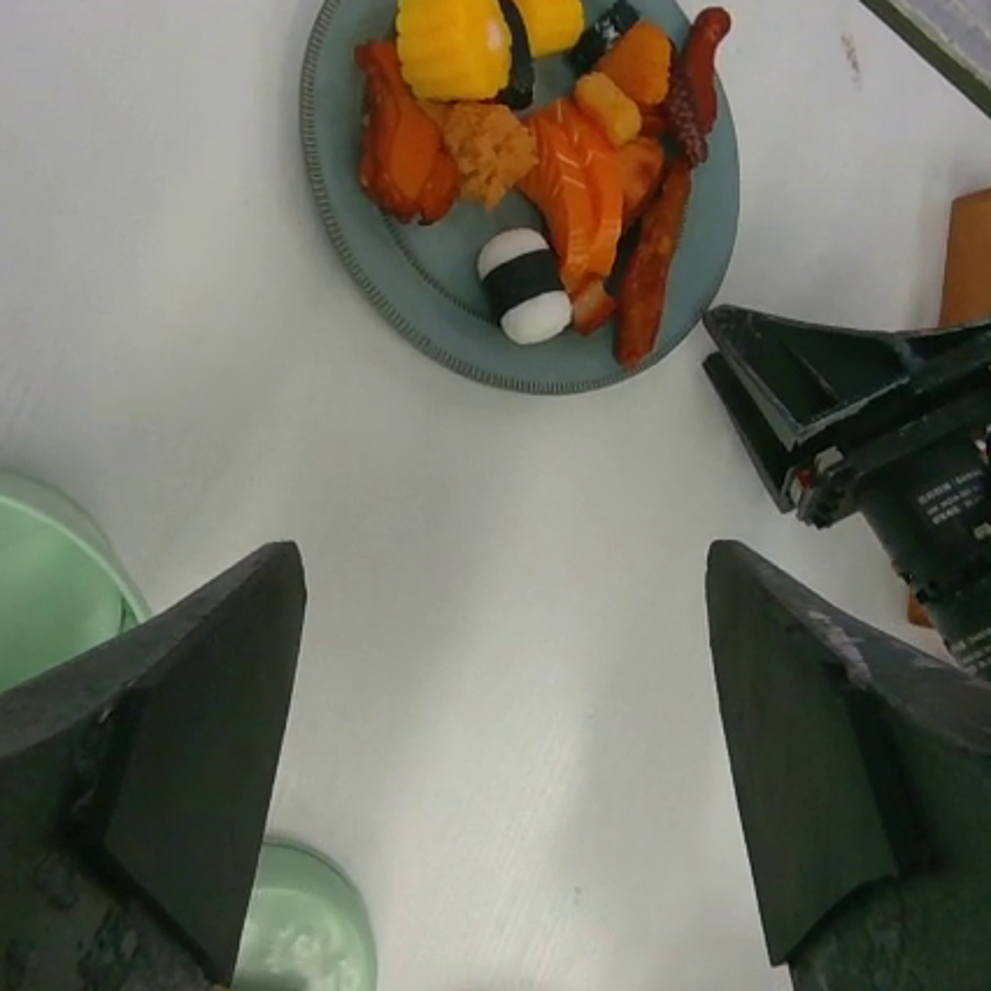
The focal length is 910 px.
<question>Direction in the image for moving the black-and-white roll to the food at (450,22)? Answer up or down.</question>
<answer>up</answer>
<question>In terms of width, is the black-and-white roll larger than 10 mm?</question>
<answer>yes</answer>
